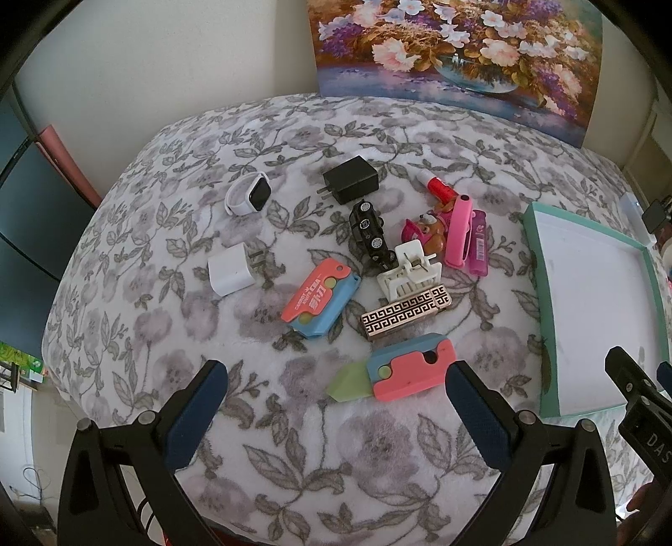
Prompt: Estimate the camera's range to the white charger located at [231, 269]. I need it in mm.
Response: 234 millimetres.

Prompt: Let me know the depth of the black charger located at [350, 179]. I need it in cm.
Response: 26.5 centimetres.

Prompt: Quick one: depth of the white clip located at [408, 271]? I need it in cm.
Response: 19.2 centimetres.

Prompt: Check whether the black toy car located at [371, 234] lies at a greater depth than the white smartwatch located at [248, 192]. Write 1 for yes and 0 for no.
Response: 0

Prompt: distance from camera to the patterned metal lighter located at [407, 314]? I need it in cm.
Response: 20.6 centimetres.

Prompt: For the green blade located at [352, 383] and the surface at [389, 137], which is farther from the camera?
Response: The surface at [389, 137].

